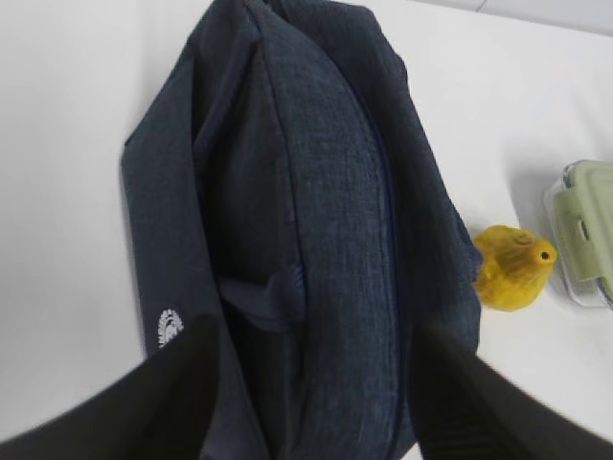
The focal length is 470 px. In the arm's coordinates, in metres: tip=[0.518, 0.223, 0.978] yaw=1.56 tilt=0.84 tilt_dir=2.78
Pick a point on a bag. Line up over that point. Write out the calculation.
Bag: pixel (294, 218)
Going straight down, the gripper lands at: (242, 376)
Offset right in the picture: about 0.001 m
Offset up in the picture: about 0.046 m
Picture right, in the arm's axes = (cos(yaw), sin(yaw)) = (cos(1.56), sin(1.56)) = (0.011, 1.000)
Picture up, in the arm's axes = (-sin(yaw), cos(yaw)) = (-1.000, 0.011)
Move = offset right * picture right + offset up * picture up = 0.001 * (0.011, 1.000) + 0.046 * (-1.000, 0.011) = (-0.046, 0.002) m
New position = tip + move = (0.518, 0.223) + (-0.046, 0.002) = (0.472, 0.225) m
Distance to move = sqrt((-0.046)^2 + 0.002^2) = 0.046 m
Lined up before moving (within 0.02 m)? 0.046 >= 0.02, so no
